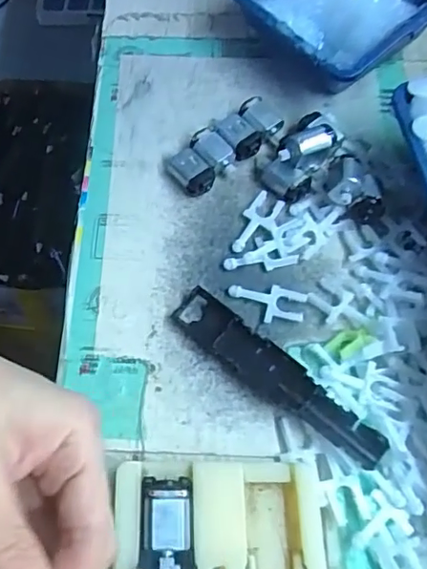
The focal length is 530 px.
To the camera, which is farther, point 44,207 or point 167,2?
point 44,207

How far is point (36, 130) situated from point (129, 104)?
1.165ft

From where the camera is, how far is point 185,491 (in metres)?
0.236

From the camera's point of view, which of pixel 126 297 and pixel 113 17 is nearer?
pixel 126 297

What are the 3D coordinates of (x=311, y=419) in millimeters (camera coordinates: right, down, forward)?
(46, 64, 266)

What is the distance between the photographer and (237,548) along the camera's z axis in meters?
0.238

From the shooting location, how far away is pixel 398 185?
326 millimetres

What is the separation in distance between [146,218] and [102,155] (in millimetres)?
54

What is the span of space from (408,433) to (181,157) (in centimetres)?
19.0

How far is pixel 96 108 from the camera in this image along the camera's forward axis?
0.343m

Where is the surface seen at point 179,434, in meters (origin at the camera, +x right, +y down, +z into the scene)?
(-0.018, 0.075, 0.272)

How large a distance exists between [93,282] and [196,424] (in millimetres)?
95

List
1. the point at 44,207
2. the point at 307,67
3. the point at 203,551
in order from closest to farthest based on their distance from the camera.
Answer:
the point at 203,551 < the point at 307,67 < the point at 44,207

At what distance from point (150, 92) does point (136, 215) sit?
96mm

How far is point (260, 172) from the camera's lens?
330mm

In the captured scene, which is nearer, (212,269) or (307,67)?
(212,269)

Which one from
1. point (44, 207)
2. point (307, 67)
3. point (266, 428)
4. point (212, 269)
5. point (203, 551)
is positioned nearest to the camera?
point (203, 551)

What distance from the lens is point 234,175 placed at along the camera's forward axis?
32.9cm

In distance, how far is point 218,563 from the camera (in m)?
0.234

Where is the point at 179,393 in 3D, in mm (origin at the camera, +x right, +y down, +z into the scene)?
(-18, 56, 279)

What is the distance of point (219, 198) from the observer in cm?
32.5

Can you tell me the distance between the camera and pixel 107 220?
1.024ft

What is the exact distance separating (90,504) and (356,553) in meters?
0.137
